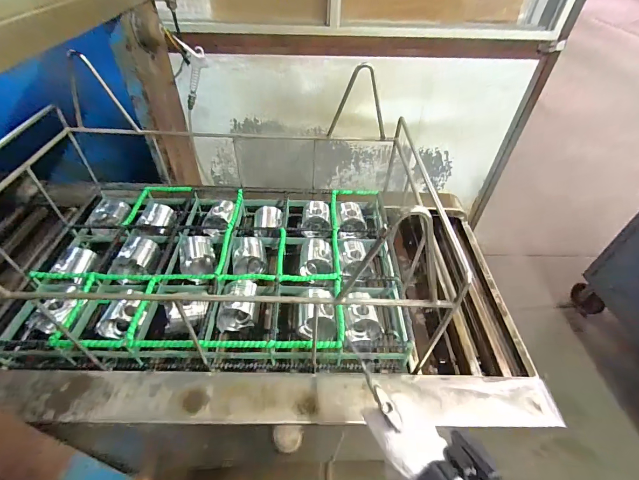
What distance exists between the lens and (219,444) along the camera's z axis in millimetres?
1101

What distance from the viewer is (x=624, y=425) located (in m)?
1.21

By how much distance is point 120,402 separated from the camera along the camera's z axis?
1.835 ft

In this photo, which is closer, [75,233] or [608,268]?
[75,233]

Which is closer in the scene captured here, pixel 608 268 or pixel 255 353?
pixel 255 353

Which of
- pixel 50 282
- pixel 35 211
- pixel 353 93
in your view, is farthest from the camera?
pixel 353 93

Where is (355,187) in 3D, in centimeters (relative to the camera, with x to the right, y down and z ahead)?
(17.7, -25.5, 157.7)

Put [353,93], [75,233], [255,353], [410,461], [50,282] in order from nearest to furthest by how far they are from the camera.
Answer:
[410,461] < [255,353] < [50,282] < [75,233] < [353,93]

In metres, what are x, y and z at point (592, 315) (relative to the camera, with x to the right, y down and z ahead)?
(1.328, 0.368, 1.578)

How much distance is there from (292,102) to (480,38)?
2.391 feet

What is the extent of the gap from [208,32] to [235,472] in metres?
1.53

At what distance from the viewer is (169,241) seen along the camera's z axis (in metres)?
0.77

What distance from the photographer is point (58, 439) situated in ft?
1.90

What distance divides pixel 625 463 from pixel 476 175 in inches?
46.80

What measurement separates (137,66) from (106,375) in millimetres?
719

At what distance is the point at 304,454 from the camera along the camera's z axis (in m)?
1.13

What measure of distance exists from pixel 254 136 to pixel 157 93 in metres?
0.51

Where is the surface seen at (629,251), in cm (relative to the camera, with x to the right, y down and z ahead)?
(127.9, 4.8, 133.8)

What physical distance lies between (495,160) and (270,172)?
1031 mm

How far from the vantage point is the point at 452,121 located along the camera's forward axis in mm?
1415

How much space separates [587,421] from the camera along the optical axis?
3.958 ft

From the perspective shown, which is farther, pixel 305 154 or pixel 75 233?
pixel 305 154

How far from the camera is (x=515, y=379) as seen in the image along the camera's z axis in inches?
25.07
